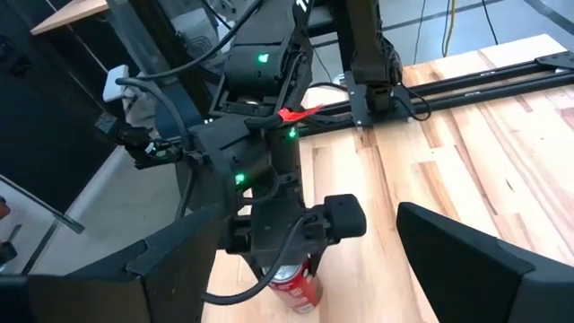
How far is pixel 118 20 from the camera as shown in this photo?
1.603m

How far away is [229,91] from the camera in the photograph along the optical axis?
275 millimetres

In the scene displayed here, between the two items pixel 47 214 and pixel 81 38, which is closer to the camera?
pixel 47 214

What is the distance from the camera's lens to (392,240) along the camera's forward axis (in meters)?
0.465

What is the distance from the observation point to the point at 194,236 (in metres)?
0.081

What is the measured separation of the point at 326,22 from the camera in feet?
3.096

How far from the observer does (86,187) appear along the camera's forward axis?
7.445 ft

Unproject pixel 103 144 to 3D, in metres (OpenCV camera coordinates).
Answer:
(-1.552, -0.162, 2.478)

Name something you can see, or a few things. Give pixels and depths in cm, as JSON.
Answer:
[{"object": "can", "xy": [296, 292], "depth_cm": 36.8}]

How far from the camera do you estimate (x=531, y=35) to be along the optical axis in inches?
78.33

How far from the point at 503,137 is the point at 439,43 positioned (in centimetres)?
197.8

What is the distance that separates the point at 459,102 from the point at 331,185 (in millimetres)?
324

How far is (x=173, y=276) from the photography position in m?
0.071

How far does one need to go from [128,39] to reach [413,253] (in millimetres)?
2000

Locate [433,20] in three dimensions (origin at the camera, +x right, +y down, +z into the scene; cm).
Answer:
(124.1, -119.1, 238.8)

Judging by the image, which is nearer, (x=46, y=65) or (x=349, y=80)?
(x=349, y=80)

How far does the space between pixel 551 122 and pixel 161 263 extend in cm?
69.0

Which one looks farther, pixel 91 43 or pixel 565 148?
pixel 91 43
